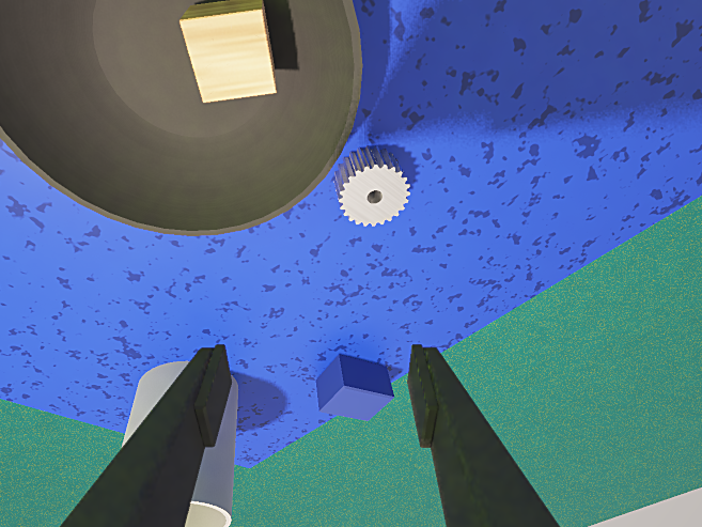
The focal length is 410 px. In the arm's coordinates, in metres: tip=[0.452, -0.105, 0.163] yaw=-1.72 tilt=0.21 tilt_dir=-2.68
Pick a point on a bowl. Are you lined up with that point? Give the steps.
Bowl: at (134, 91)
Going straight down, the gripper lands at: (294, 156)
Error right in the picture ≈ -0.067 m
Error up in the picture ≈ 0.025 m
Picture right, in the arm's axes = (cos(yaw), sin(yaw)) = (cos(-1.72), sin(-1.72)) = (-0.149, -0.989)
Picture up, in the arm's axes = (-sin(yaw), cos(yaw)) = (0.989, -0.149)
Move = error right × picture right + error up × picture up = -0.067 × (-0.149, -0.989) + 0.025 × (0.989, -0.149) = (0.035, 0.063) m
Goal = tip + move = (0.452, -0.105) + (0.035, 0.063) = (0.487, -0.042) m
Distance to move = √(0.035² + 0.063²) = 0.072 m
Lined up (within 0.02 m)? 0.072 ≥ 0.02, so no
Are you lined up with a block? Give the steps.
Block: at (230, 48)
Going straight down, the gripper lands at: (294, 156)
Error right in the picture ≈ -0.020 m
Error up in the picture ≈ 0.048 m
Picture right, in the arm's axes = (cos(yaw), sin(yaw)) = (cos(-1.72), sin(-1.72)) = (-0.149, -0.989)
Picture up, in the arm's axes = (-sin(yaw), cos(yaw)) = (0.989, -0.149)
Move = error right × picture right + error up × picture up = -0.020 × (-0.149, -0.989) + 0.048 × (0.989, -0.149) = (0.050, 0.013) m
Goal = tip + move = (0.452, -0.105) + (0.050, 0.013) = (0.502, -0.092) m
Distance to move = √(0.050² + 0.013²) = 0.052 m
Lined up (within 0.02 m)? 0.052 ≥ 0.02, so no
